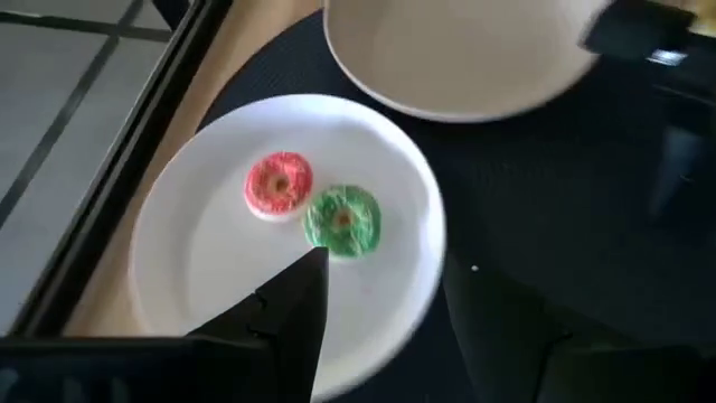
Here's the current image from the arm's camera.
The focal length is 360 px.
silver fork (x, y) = Not in the image.
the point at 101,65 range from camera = 163.7 centimeters.
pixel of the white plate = 214,258
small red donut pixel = 278,185
